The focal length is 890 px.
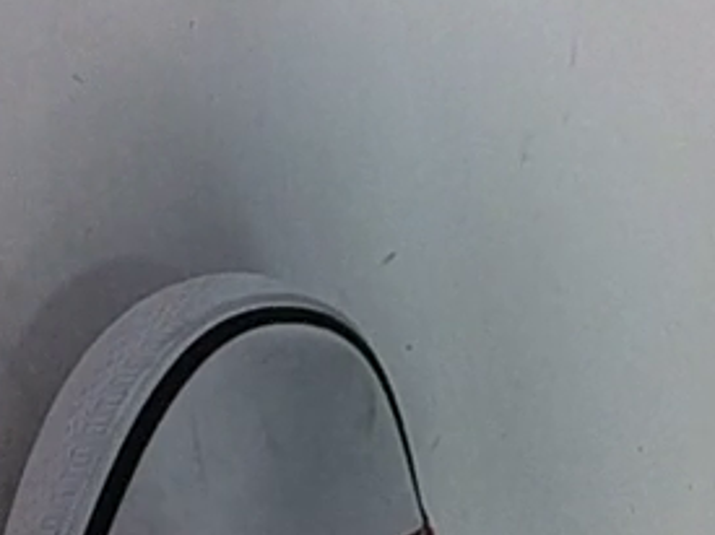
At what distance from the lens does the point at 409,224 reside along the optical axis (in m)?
0.24

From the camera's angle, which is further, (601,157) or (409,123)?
(601,157)

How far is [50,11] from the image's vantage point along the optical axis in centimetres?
18.0

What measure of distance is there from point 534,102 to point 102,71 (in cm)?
16.8

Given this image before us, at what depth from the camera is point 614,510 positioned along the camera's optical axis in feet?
0.94

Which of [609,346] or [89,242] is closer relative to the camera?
[89,242]

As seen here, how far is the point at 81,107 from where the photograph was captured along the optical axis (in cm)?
18.1

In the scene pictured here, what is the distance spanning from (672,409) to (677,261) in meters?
0.07

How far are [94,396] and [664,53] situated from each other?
349 millimetres

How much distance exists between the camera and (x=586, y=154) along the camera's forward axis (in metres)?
0.32

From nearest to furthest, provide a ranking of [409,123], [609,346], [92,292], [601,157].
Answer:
[92,292] < [409,123] < [609,346] < [601,157]

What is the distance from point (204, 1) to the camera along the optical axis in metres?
0.21

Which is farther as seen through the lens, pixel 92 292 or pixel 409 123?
pixel 409 123

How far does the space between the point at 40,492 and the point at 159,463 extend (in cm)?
2.2

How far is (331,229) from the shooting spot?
0.734ft

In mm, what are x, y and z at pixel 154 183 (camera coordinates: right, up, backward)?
(-44, 19, -190)

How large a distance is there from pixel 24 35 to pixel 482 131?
0.500 ft

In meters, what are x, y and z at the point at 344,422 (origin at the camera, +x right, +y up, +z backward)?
(-0.002, -0.026, -0.151)

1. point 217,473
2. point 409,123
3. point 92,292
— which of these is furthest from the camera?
point 409,123

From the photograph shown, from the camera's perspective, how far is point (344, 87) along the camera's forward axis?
23.9cm

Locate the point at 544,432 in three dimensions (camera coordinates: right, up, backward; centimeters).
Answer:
(5.8, -5.1, -26.6)

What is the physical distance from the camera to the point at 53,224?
6.73 inches

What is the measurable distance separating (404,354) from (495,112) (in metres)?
0.10
